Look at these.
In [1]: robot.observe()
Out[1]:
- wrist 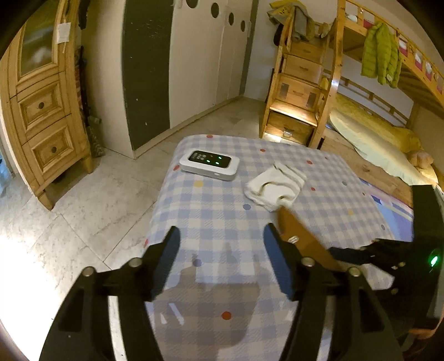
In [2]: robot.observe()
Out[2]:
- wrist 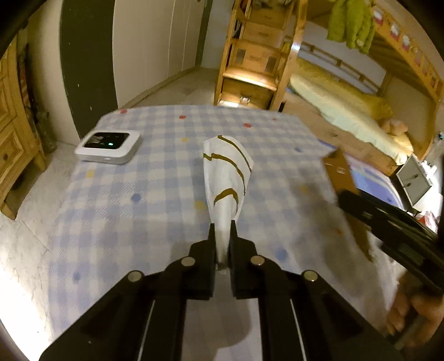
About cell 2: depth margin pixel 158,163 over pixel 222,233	9.4 centimeters.
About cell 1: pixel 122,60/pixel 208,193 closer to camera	Pixel 208,193.
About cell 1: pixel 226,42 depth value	128.4 centimeters.
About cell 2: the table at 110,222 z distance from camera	14.0 centimeters.
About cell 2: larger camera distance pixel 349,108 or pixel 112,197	Pixel 349,108.
